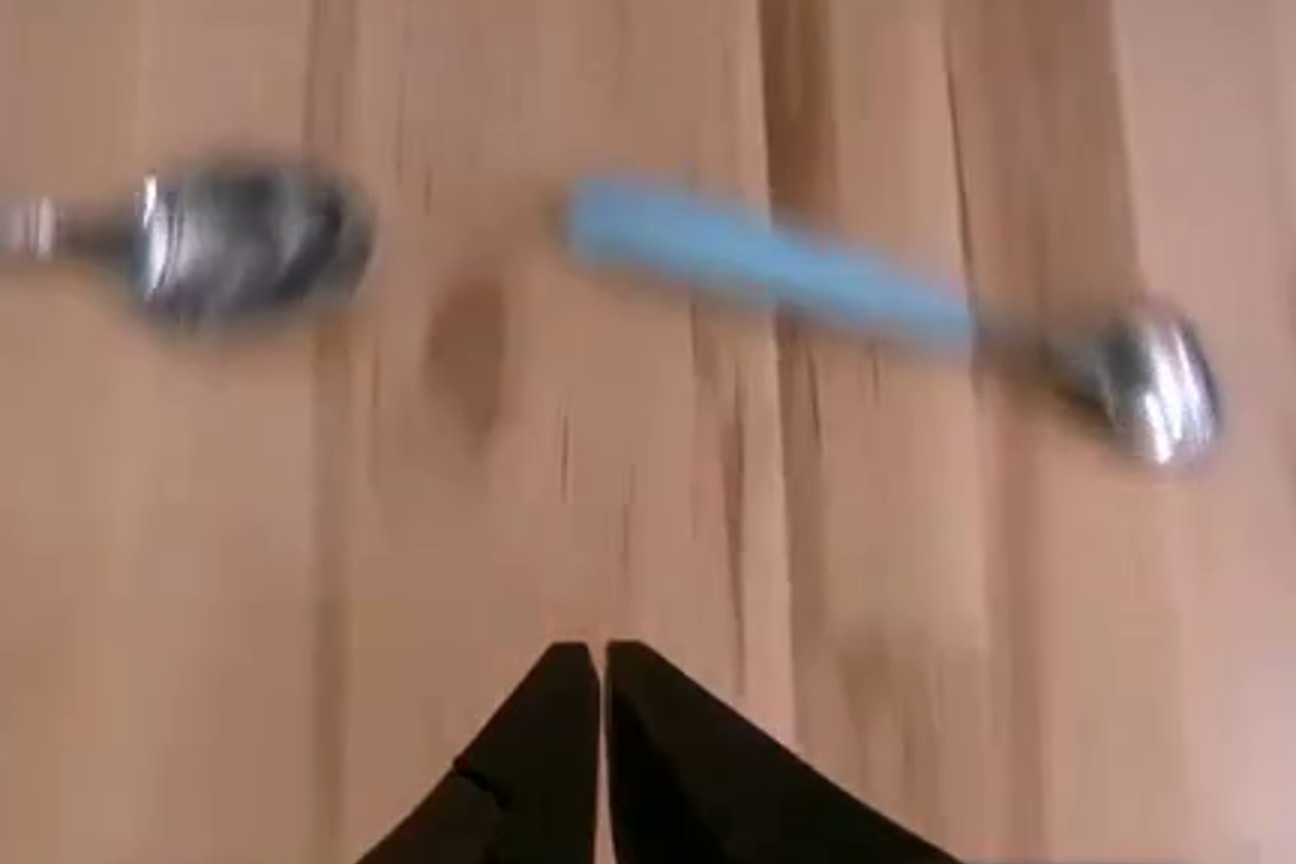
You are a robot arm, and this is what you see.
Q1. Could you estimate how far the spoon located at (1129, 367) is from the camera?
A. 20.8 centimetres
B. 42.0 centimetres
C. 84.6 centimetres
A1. A

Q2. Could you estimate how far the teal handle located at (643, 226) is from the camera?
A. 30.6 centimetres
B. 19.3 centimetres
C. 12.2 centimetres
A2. B

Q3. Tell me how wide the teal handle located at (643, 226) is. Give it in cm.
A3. 1.5 centimetres.

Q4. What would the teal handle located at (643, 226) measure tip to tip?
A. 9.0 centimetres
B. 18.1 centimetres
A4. A

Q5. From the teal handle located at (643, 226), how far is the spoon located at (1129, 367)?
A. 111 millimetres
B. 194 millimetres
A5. A

